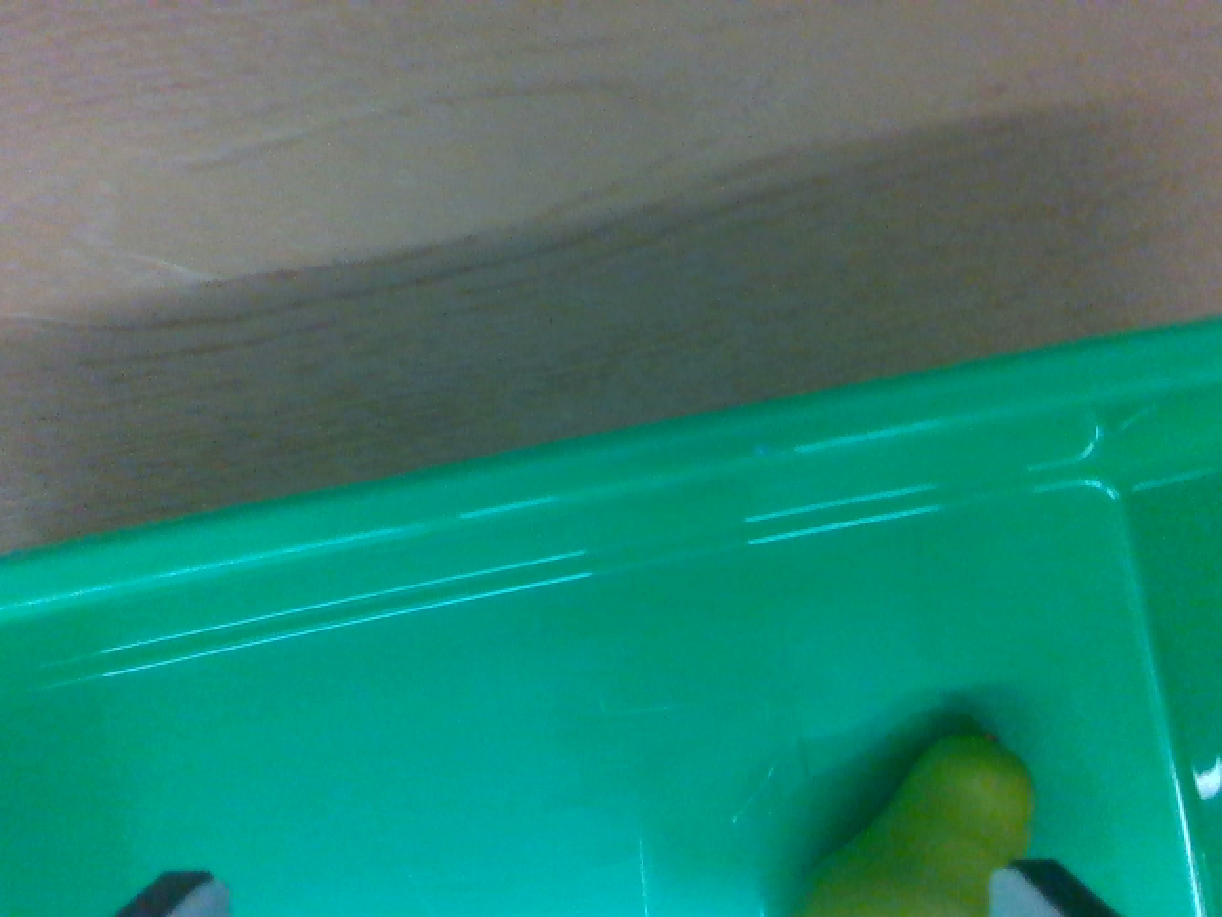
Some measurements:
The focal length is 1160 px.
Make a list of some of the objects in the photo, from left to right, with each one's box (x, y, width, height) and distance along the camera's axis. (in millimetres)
- green plastic tray: [0, 325, 1222, 592], 338 mm
- green pear: [802, 736, 231, 181], 303 mm

